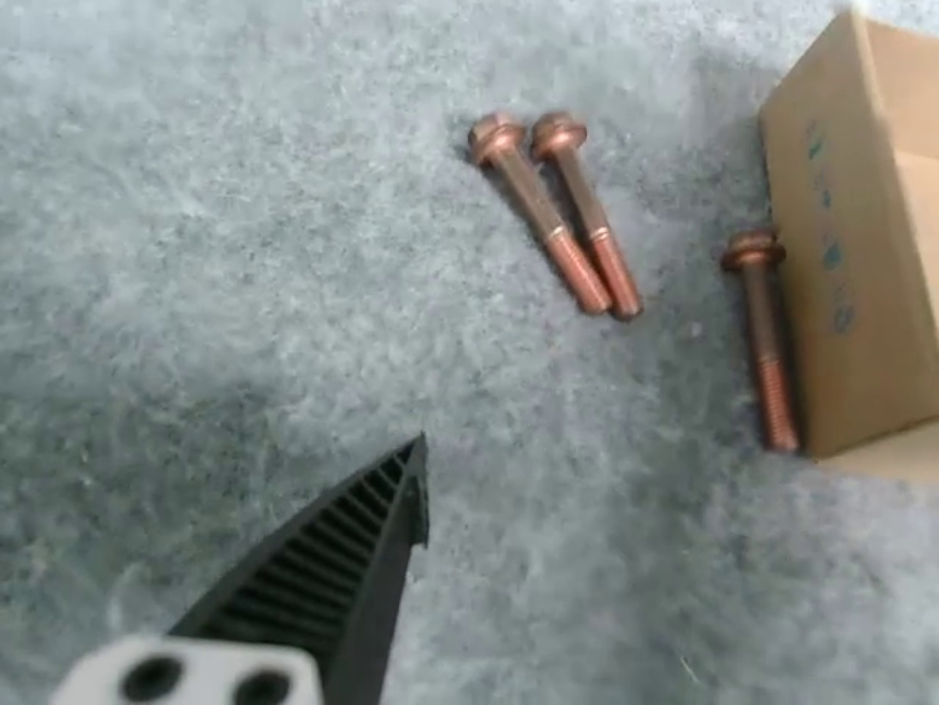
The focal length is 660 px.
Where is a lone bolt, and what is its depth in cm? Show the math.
Location: (766, 335)
Edge pixels: (750, 232), (768, 445)
Apparent span = sqrt((768 - 750)**2 + (445 - 232)**2) = 214 px
Actual span ~ 7.4 cm
Distance from the camera = focal length * actual span / apparent span = 660 * 7.4 / 214 = 22.8 cm
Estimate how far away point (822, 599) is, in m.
0.192
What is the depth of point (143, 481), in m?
0.168
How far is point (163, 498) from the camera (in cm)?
16.7
